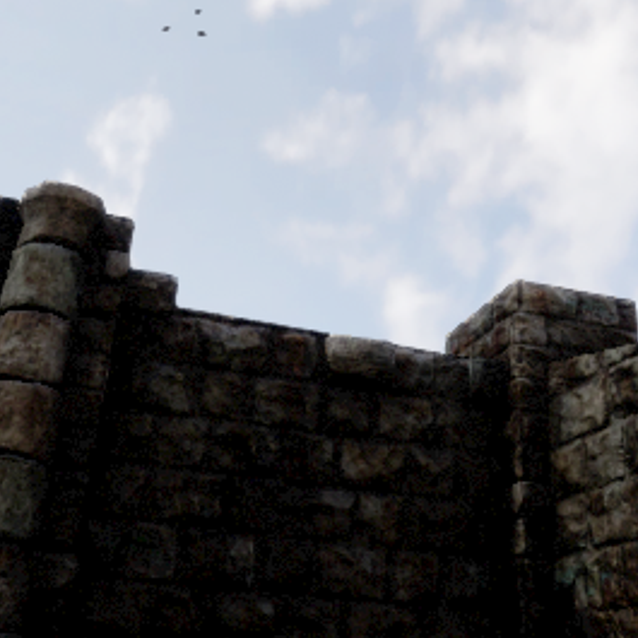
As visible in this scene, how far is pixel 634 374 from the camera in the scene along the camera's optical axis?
6454mm

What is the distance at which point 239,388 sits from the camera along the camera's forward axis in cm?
679

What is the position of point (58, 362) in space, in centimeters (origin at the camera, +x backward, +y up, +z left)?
(-584, -35, 207)

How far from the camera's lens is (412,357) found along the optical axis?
7.52m

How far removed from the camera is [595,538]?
6348 mm

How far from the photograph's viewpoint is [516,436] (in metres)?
7.23

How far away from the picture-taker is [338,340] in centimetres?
721

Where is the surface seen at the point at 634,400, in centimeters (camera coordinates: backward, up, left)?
(-638, -67, -234)

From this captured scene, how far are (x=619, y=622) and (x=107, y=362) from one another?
14.3 ft

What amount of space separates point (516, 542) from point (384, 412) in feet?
5.12

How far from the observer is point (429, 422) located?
23.9 feet

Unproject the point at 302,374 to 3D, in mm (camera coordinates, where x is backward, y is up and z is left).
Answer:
(-7054, -528, 190)

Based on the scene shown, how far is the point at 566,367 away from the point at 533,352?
0.41m

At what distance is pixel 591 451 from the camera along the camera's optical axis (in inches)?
263

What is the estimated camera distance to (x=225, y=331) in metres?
6.98

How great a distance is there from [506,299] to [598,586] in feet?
9.45
